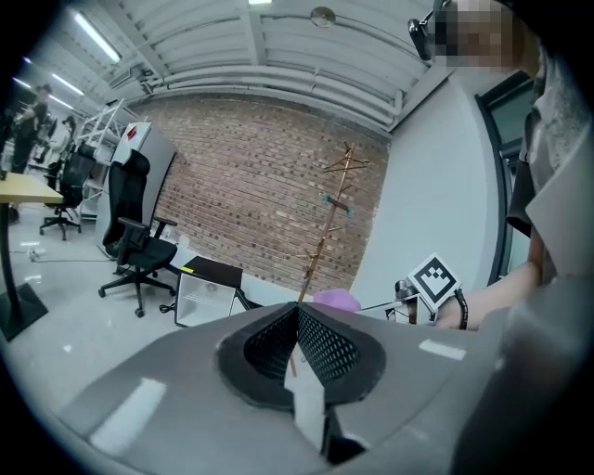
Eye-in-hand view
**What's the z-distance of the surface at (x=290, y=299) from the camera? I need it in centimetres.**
Approximately 145.3 centimetres.

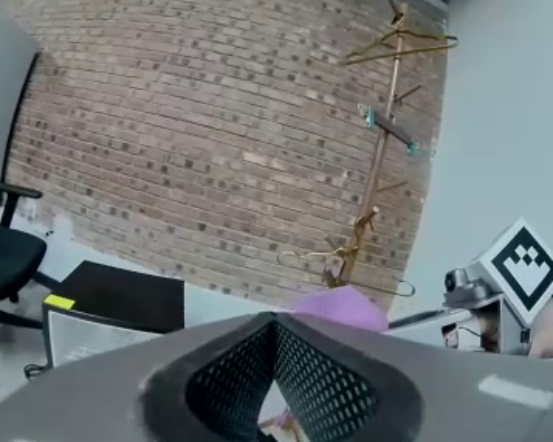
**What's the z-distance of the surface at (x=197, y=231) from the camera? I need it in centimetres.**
Approximately 115.2 centimetres.

